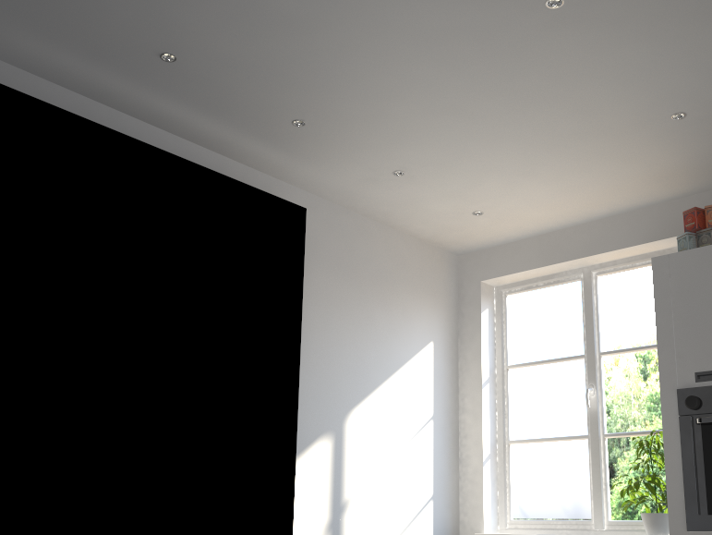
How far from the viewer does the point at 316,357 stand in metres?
4.20

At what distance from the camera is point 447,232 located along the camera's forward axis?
194 inches

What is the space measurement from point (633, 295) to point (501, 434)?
791 cm

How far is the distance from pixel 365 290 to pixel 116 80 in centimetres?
180

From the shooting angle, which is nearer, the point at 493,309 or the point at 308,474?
the point at 308,474

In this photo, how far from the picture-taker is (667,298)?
3732mm

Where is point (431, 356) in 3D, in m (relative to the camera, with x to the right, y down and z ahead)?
(0.46, 0.54, 4.91)

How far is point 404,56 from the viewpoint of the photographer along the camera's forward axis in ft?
10.5

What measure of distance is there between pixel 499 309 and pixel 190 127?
92.8 inches

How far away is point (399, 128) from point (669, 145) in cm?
125

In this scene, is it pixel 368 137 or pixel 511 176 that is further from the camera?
pixel 511 176

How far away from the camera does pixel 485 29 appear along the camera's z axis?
3.01 m

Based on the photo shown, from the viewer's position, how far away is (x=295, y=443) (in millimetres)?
3717

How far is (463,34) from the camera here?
3042mm

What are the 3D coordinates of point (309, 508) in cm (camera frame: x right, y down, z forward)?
(-23, 119, 396)

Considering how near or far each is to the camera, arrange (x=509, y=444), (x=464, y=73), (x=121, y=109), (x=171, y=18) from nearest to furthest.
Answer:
(x=171, y=18), (x=464, y=73), (x=121, y=109), (x=509, y=444)

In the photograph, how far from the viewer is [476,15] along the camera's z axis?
9.62 feet

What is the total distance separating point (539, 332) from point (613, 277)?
25.5 ft

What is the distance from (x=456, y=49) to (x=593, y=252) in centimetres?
194

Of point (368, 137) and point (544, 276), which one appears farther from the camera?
point (544, 276)

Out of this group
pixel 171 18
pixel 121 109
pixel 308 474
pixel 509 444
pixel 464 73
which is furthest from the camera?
pixel 509 444

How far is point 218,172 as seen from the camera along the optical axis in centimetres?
398

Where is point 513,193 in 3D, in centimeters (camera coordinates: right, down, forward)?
(83, -39, 436)
